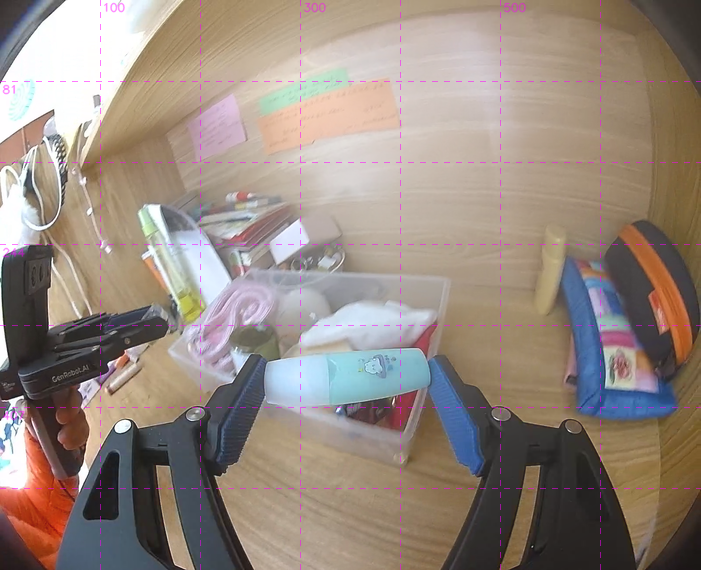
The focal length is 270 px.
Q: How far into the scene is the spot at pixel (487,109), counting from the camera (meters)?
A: 0.206 m.
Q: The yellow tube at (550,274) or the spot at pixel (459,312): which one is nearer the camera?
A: The yellow tube at (550,274).
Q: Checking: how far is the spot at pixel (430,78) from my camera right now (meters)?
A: 0.211 m.
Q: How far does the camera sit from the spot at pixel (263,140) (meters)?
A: 0.347 m.
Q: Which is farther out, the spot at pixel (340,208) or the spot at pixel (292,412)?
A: The spot at pixel (340,208).
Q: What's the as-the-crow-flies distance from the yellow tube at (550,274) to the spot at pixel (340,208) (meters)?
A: 0.283 m.
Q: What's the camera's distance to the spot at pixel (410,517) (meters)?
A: 0.142 m.
